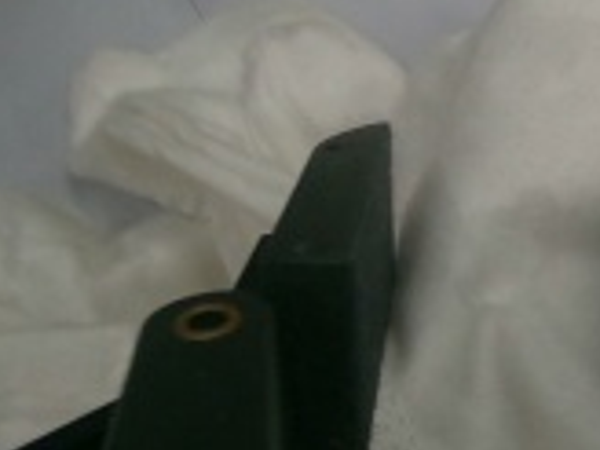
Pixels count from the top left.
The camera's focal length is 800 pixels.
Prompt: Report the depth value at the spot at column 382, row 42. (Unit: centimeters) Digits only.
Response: 21.4

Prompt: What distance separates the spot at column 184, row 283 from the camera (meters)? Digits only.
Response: 0.171

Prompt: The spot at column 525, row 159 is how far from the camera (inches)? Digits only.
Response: 4.1

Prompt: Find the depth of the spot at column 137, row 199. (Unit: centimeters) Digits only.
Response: 20.4

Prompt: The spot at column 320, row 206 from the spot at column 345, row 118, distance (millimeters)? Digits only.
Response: 105

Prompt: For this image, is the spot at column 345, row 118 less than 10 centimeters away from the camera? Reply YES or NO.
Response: NO

